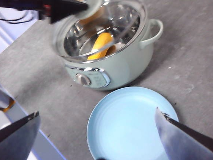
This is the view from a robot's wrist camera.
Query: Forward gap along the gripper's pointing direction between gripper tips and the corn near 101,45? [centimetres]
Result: 34.5 centimetres
